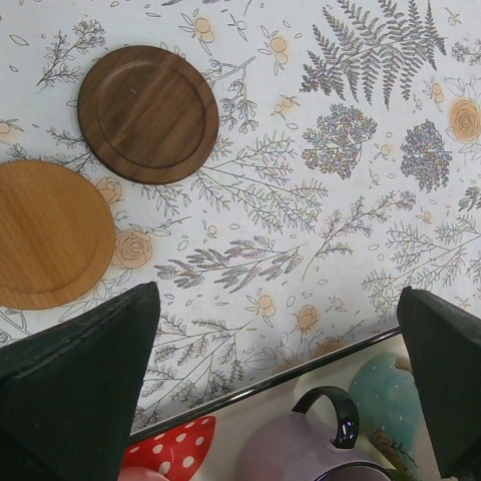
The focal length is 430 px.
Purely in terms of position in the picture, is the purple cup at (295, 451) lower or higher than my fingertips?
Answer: lower
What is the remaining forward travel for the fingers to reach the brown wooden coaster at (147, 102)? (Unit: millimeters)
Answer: 170mm
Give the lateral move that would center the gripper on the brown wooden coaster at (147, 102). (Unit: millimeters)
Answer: left 89mm
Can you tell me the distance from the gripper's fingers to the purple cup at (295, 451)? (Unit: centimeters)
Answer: 17.0cm
